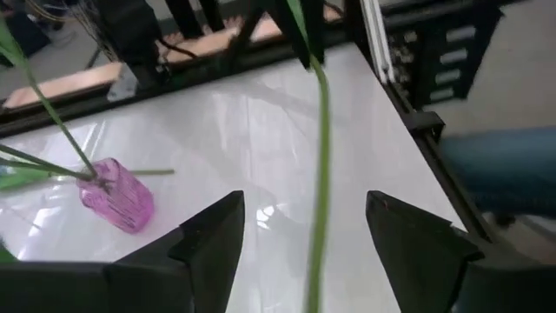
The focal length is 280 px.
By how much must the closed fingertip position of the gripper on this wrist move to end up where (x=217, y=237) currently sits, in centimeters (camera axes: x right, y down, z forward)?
(-2.7, 0.2, -3.5)

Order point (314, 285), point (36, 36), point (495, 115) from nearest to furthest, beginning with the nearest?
1. point (314, 285)
2. point (495, 115)
3. point (36, 36)

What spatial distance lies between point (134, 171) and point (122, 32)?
195 millimetres

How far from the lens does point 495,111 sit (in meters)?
1.256

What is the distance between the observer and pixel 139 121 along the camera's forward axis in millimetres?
469

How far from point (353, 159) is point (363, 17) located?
0.233 m

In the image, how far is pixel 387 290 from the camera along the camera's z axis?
0.776 feet

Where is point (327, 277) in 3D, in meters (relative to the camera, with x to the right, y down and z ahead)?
(0.042, 0.107, 0.254)

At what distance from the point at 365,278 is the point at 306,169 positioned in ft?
0.441

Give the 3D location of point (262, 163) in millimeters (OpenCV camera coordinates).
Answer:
(-22, 6, 354)

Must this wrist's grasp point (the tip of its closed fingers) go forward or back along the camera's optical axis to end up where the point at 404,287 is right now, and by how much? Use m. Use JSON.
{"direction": "back", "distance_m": 0.029}

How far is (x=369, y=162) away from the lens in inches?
12.55

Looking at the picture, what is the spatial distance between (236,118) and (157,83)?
178mm

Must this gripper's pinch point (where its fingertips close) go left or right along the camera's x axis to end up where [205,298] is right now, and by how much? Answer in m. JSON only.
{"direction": "left", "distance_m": 0.028}

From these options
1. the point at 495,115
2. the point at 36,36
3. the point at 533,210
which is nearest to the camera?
the point at 533,210

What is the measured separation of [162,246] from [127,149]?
42.4 cm

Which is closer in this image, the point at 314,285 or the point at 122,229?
the point at 314,285

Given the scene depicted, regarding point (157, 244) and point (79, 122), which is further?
point (79, 122)

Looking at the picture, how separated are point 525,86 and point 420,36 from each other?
1.248 meters

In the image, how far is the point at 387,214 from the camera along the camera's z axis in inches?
3.50

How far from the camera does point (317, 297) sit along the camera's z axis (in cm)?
24.6

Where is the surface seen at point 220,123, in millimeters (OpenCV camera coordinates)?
(-89, -52, 419)

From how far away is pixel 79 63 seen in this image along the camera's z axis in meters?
2.624

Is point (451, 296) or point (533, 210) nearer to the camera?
point (451, 296)

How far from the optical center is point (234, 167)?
0.360 m

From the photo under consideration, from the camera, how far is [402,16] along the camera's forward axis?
0.460 meters

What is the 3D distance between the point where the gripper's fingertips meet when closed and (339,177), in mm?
213
